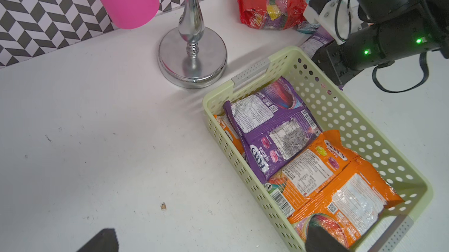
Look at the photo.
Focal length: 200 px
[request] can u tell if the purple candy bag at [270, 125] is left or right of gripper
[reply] right
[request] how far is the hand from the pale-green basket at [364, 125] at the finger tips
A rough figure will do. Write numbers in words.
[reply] thirty-four centimetres
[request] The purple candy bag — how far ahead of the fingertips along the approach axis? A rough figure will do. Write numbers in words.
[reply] twenty-three centimetres
